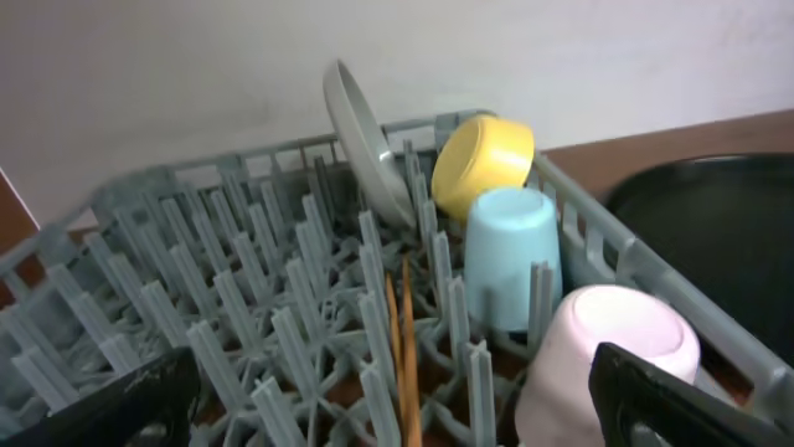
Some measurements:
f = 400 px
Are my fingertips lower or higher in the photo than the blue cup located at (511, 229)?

The fingertips are lower in the photo.

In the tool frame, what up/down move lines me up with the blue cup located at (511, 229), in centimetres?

Move 4.3 centimetres down.

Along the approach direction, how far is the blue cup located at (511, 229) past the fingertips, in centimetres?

It's 15.9 centimetres.

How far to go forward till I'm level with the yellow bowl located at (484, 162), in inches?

Estimated 10.8 inches.

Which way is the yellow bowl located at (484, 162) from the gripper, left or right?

I'm going with right.

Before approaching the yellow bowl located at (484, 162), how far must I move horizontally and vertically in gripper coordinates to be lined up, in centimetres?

Shift 7.7 centimetres right and 3.5 centimetres down.

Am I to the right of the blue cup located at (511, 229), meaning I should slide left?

no

